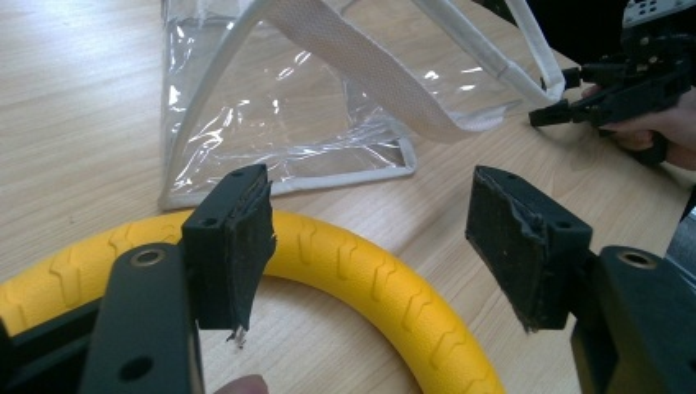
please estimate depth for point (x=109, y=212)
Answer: 9.5 in
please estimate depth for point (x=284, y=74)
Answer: 14.4 in
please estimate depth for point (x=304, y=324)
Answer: 8.8 in
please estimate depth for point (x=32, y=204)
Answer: 9.2 in
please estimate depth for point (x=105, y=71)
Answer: 12.5 in
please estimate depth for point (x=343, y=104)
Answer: 14.0 in
